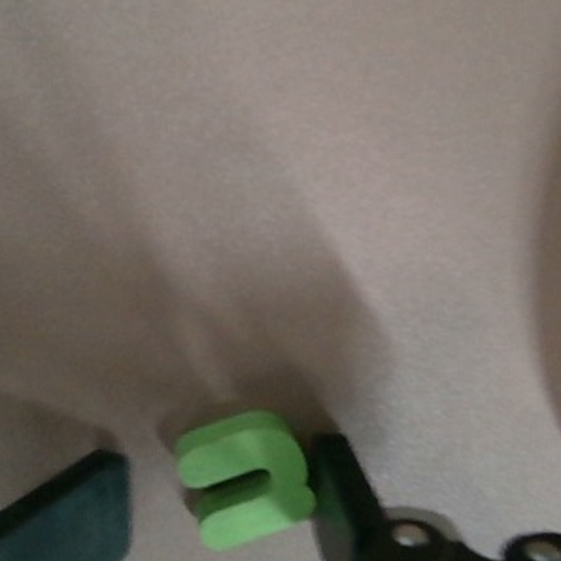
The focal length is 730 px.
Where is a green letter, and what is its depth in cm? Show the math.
Pixel: (242, 476)
Edges: (225, 420), (267, 535)
Apparent span = √((267 − 225)² + (535 − 420)²) = 122 px
Actual span ≈ 2.4 cm
Depth = focal length × actual span / apparent span = 730 × 2.4 / 122 = 14.4 cm
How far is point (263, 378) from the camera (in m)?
0.146
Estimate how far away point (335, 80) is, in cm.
13.8
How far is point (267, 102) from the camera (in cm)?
13.6
